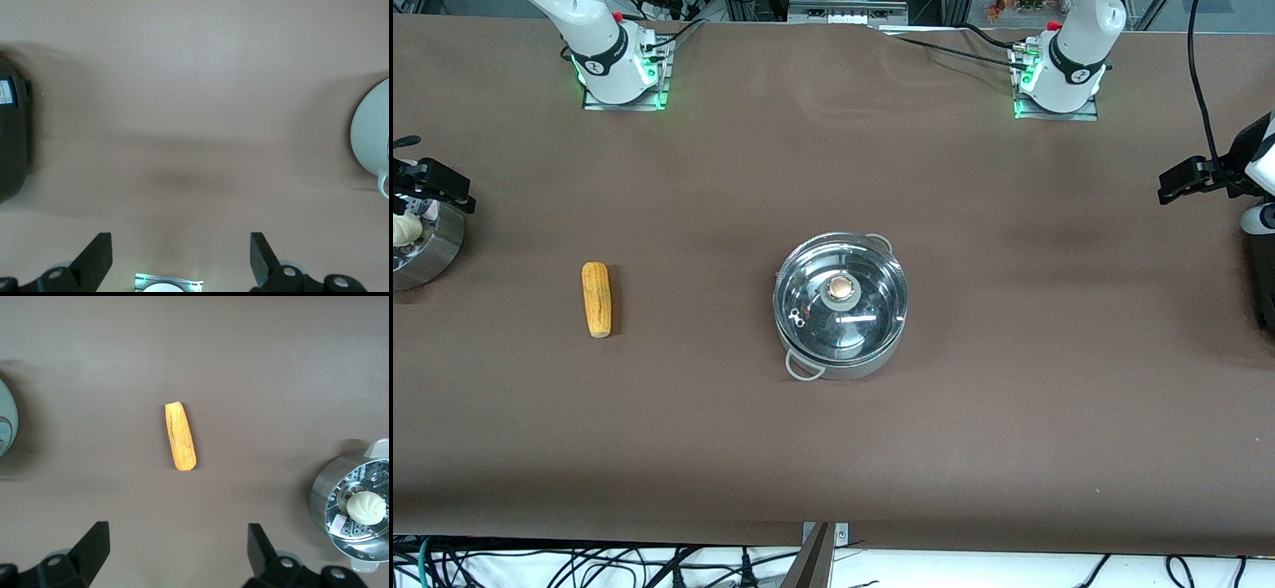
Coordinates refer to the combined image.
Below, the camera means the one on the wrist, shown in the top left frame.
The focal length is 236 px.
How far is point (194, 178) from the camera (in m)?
0.595
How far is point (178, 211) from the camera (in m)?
0.624
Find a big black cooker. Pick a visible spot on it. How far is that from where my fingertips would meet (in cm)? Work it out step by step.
Where the fingertips would meet: pixel (181, 238), depth ≈ 16.4 cm
Big black cooker: pixel (11, 153), depth ≈ 50.0 cm
Ahead = object depth - fingertip depth = 50.0 - 16.4 = 33.6 cm
Right of the fingertips ≈ -38.7 cm
Down from the fingertips ≈ -5.3 cm
Straight-line distance = sqrt(ahead^2 + right^2 + down^2) = sqrt(33.6^2 + (-38.7)^2 + (-5.3)^2) = 51.5 cm
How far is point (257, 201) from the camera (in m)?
0.610
